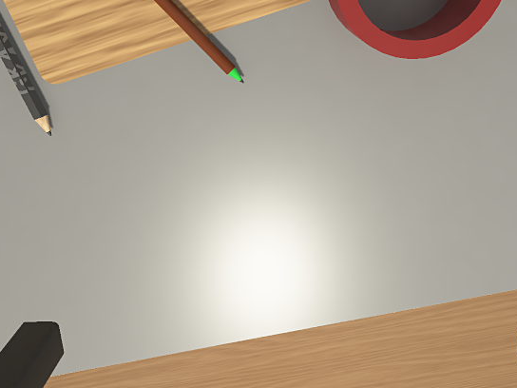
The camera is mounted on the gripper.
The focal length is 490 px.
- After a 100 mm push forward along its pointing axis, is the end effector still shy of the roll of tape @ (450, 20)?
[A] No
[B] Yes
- B
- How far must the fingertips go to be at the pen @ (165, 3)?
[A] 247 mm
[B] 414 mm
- A
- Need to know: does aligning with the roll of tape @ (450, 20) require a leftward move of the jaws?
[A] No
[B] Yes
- A
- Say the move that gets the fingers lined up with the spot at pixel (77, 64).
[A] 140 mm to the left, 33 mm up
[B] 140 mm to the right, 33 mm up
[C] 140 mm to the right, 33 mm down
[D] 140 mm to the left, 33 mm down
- A
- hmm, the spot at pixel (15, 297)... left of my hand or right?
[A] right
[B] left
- B
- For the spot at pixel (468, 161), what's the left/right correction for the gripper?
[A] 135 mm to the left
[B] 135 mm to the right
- B
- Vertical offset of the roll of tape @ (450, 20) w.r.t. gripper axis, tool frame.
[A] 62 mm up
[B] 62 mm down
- A
